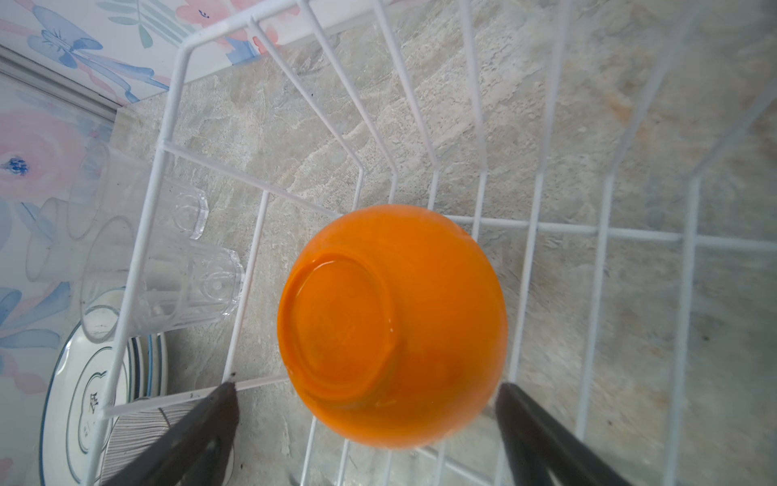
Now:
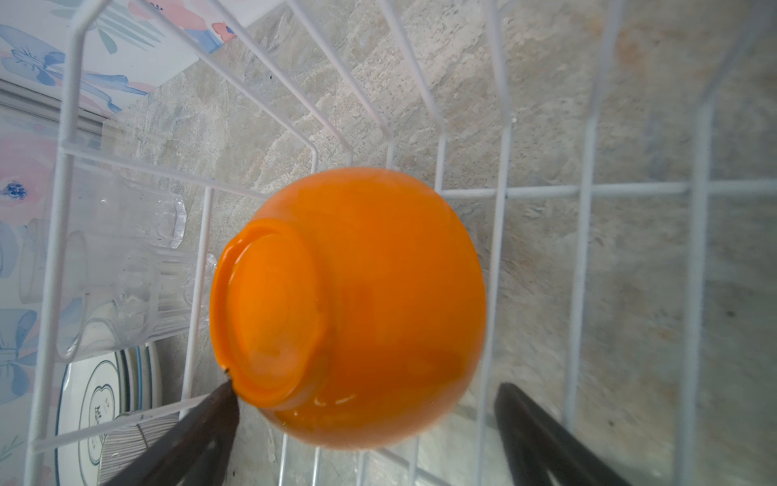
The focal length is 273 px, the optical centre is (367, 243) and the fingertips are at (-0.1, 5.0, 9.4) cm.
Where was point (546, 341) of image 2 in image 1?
[558, 352]
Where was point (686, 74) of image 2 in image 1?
[678, 150]
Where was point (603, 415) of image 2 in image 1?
[604, 416]
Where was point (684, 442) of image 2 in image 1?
[671, 441]
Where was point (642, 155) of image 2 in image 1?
[642, 208]
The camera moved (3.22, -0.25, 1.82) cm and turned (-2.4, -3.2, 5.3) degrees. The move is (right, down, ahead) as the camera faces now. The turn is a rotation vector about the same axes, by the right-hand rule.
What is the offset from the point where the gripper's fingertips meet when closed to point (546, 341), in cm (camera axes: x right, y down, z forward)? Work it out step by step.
Match in image 1: (558, 352)
Lens distortion: small
Without the rotation = (558, 352) rotated by (2.4, 3.2, -5.3) degrees = (588, 324)
Disparity in x = 588 - 546 = 42 px
Pixels from centre = 588 - 367 = 221 px
Depth = (focal length · move right - pixels from centre · move ahead) / disparity = (273 · 3.22 - 221 · 1.82) / 42 = (879.06 - 402.22) / 42 = 476.84 / 42 = 11.4 cm
Right of the camera ≈ 7.5 cm
Down from the camera ≈ 3.9 cm
Offset = (right, down, depth) - fingertips = (7.5, 3.9, 11.4) - (-0.1, 5.0, 9.4) = (7.6, -1.1, 2.0) cm
Is that point where the fingertips would close? no
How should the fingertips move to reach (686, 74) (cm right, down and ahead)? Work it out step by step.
Match in image 1: (678, 150)
Lens distortion: small, but non-square pixels can throw off triangulation
Estimated depth ≈ 9.7 cm
Right of the camera ≈ 11.4 cm
Down from the camera ≈ -5.6 cm
Offset = (right, down, depth) - fingertips = (11.4, -5.6, 9.7) - (-0.1, 5.0, 9.4) = (11.5, -10.6, 0.3) cm
Is that point where the fingertips would close? no
